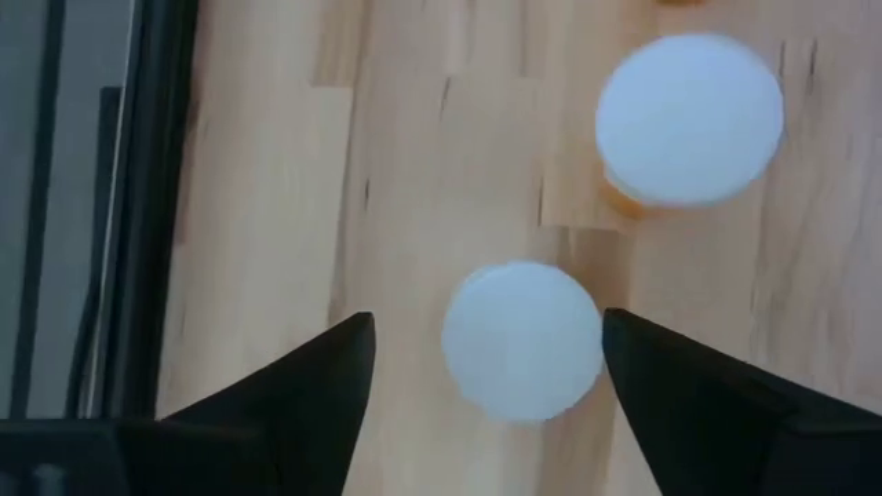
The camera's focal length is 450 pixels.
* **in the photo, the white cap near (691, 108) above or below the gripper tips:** above
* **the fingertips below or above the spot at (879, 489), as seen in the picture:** above
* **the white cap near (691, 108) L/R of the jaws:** right
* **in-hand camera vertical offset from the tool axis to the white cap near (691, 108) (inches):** 2.0 up
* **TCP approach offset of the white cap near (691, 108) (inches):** 0.9
